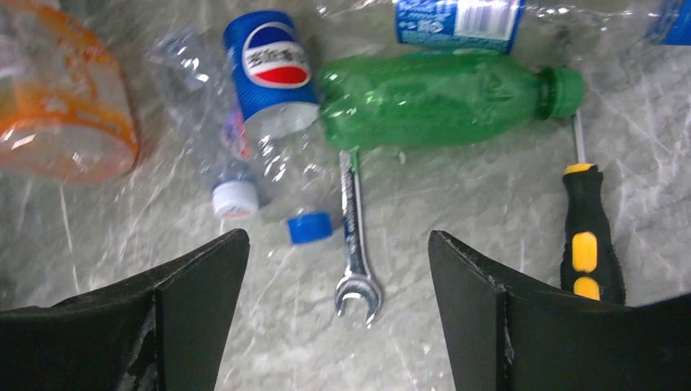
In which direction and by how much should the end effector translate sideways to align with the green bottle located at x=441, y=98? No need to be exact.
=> 2 inches to the right.
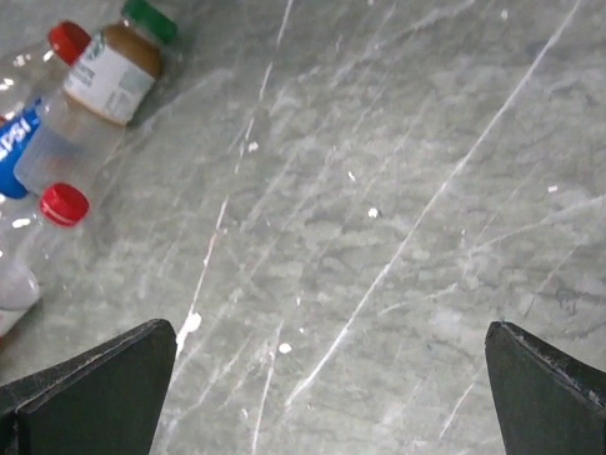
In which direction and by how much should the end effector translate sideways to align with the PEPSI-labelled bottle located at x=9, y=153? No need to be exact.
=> 11 inches to the left.
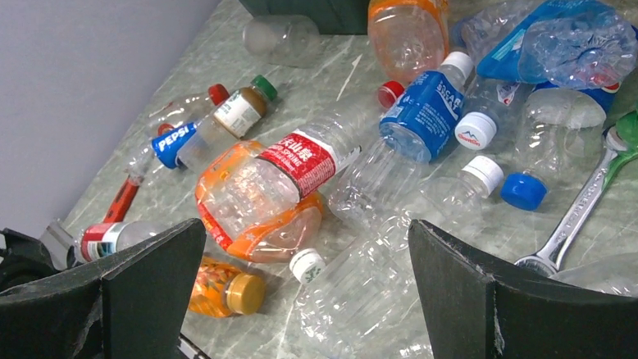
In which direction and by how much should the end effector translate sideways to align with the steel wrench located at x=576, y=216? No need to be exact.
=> 8 inches to the right.
